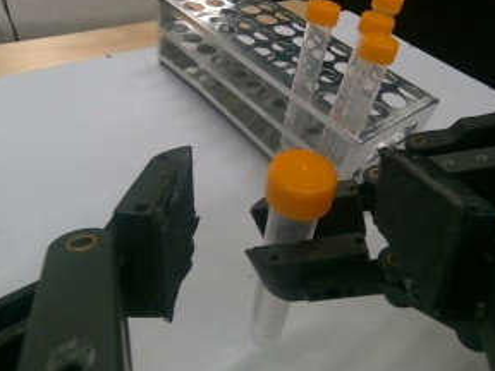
1. Measure the width of the orange cap at [301, 182] from the image. [cm] Just the number.
1.9
